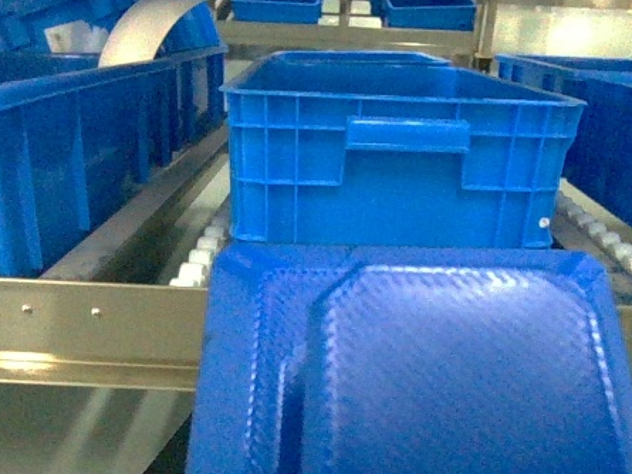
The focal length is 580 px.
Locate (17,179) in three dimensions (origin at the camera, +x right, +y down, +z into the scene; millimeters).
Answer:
(-238, -46, 466)

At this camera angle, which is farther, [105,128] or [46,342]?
[105,128]

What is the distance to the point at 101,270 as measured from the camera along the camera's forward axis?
0.496 m

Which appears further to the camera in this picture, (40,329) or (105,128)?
(105,128)

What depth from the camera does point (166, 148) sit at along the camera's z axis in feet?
2.823

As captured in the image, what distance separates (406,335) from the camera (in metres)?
0.069

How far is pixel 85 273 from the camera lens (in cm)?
47.9

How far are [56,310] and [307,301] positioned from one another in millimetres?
448

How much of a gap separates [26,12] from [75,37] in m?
0.077

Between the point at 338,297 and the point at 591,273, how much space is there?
0.033m

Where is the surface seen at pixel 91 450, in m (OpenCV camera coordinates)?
(-0.323, 0.310, 0.822)

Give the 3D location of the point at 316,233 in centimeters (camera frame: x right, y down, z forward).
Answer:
(0.0, -0.2, 52.9)

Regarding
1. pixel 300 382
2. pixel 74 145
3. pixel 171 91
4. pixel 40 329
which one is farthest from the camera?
pixel 171 91

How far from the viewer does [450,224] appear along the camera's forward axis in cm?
52.8

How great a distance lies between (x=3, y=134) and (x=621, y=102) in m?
0.681

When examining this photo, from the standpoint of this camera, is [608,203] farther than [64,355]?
Yes

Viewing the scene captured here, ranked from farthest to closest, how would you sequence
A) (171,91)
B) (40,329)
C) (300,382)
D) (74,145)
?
(171,91), (74,145), (40,329), (300,382)

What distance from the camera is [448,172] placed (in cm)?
50.6

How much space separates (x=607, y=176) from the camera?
751mm

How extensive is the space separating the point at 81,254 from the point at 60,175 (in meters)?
0.081

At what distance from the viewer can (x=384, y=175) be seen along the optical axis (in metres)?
0.507

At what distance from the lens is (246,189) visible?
1.684ft

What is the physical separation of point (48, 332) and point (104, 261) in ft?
0.243
